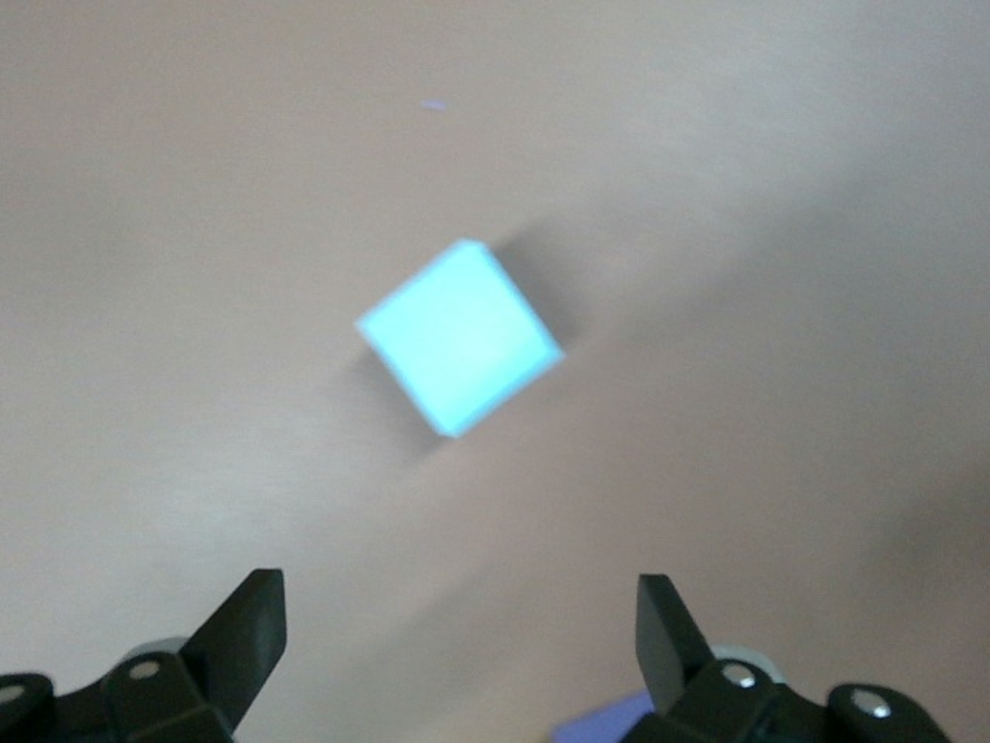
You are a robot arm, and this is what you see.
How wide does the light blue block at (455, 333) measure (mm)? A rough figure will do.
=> 63
